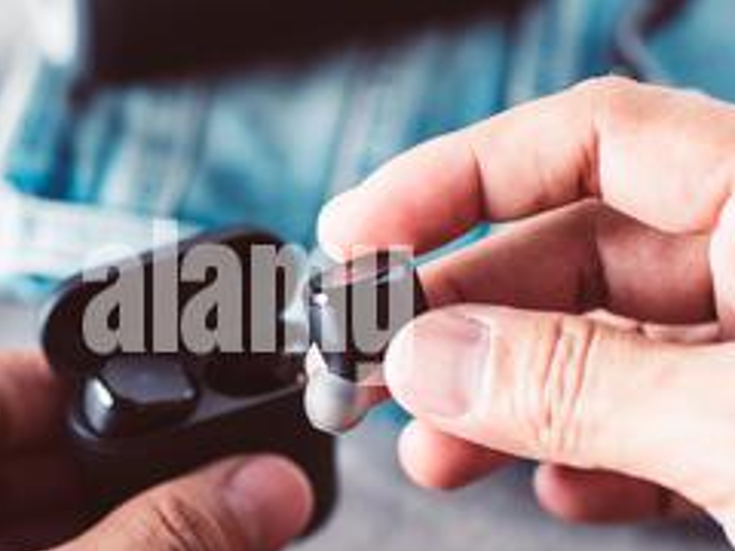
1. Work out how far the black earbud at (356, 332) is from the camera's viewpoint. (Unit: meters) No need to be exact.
Approximately 0.42 meters
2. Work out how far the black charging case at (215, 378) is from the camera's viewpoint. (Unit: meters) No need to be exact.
Approximately 0.47 meters
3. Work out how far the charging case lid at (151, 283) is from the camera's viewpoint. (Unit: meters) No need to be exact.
Approximately 0.45 meters
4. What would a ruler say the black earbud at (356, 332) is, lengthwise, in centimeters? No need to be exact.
Approximately 3 centimeters
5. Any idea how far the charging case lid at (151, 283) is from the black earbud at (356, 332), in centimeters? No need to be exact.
Approximately 5 centimeters
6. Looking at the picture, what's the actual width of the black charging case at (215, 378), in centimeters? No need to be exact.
Approximately 6 centimeters
